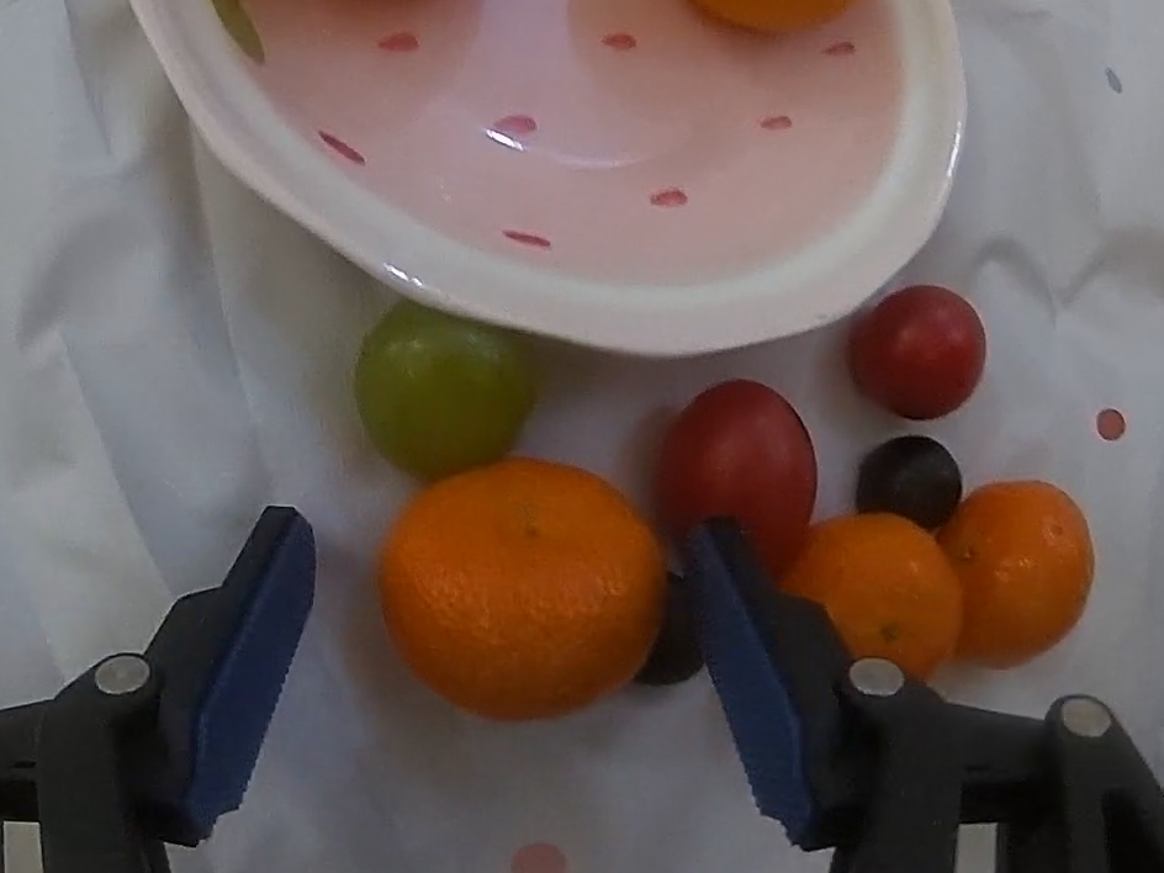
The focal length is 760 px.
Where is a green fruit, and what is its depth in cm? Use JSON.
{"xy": [446, 391], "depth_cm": 12.0}
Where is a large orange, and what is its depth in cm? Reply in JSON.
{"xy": [523, 575], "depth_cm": 10.4}
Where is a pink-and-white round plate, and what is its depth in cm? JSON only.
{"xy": [536, 141], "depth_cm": 15.7}
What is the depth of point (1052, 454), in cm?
16.8
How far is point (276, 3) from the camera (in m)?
0.141
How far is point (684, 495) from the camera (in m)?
0.135
